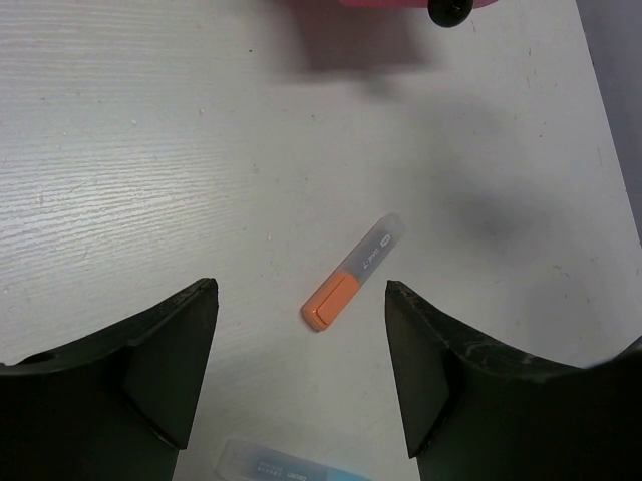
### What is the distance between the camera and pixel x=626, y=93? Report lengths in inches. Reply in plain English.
In camera coordinates, pixel x=626, y=93 has a depth of 23.0 inches.

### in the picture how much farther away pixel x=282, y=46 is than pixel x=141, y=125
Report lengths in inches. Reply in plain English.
Pixel x=282, y=46 is farther from the camera than pixel x=141, y=125 by 2.3 inches.

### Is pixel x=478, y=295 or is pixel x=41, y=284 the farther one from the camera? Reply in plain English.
Between pixel x=478, y=295 and pixel x=41, y=284, the greater distance from the camera belongs to pixel x=478, y=295.

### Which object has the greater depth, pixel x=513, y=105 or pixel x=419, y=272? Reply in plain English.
Comparing pixel x=419, y=272 and pixel x=513, y=105, the more distant object is pixel x=513, y=105.

